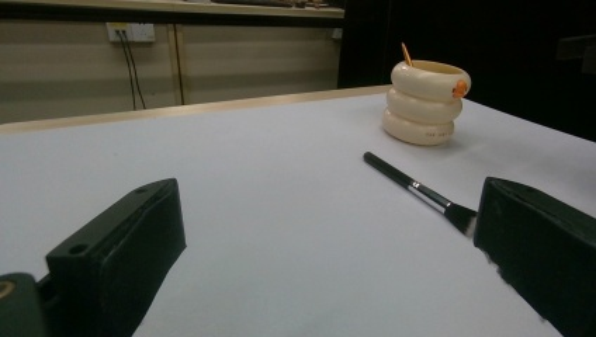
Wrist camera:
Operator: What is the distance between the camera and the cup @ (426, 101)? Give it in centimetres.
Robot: 38.9 cm.
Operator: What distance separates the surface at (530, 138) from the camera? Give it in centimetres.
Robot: Approximately 47.6 cm.
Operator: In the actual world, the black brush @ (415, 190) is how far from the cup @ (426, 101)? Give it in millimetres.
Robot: I'd say 140 mm.
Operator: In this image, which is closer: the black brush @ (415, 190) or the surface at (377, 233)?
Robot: Looks like the surface at (377, 233).
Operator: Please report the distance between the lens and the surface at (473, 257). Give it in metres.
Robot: It's 0.245 m away.
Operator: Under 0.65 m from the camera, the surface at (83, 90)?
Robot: No.
